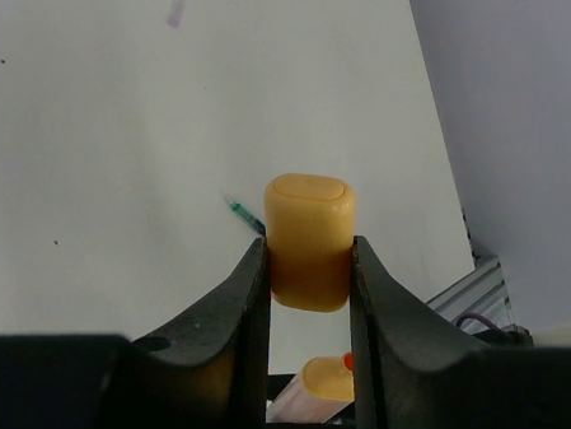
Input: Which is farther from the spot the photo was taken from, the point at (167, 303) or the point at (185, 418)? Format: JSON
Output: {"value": "point at (167, 303)"}
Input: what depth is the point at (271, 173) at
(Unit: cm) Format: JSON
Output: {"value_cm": 51.5}
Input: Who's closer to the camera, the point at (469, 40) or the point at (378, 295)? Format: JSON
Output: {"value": "point at (378, 295)"}
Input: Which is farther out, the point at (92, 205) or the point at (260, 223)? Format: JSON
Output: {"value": "point at (260, 223)"}
